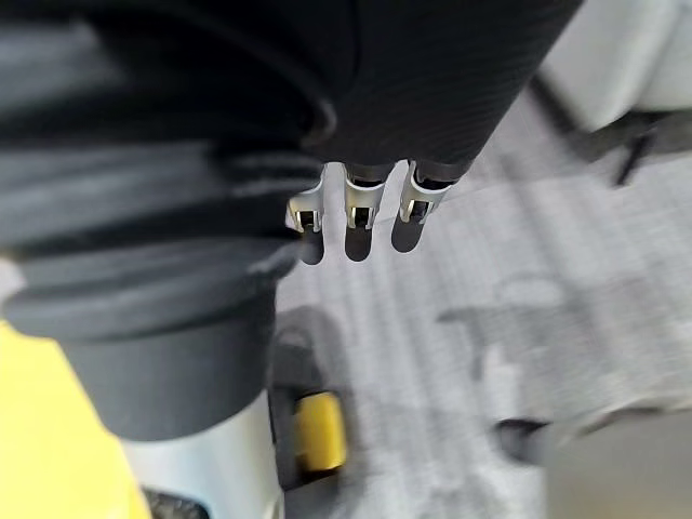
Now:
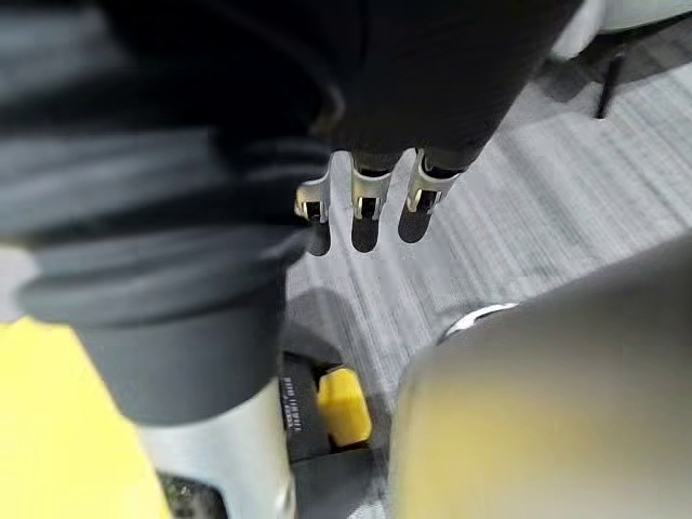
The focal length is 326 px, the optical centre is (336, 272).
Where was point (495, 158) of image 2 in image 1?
[509, 209]
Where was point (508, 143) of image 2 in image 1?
[523, 195]
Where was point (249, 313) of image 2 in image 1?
on the gripper
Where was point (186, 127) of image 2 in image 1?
on the gripper
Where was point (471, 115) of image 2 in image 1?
on the gripper
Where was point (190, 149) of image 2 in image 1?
on the gripper
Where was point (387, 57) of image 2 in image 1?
on the gripper
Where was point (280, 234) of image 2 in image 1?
on the gripper
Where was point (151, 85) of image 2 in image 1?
on the gripper
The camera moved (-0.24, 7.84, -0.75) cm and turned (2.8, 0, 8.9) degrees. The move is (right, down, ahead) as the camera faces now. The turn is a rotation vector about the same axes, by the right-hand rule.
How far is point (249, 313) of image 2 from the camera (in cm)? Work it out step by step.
In image 1: it moves with the camera, so can't triangulate
Depth by eye ≈ 6.1 cm
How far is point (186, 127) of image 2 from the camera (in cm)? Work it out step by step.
In image 1: it moves with the camera, so can't triangulate
Depth by eye ≈ 4.4 cm
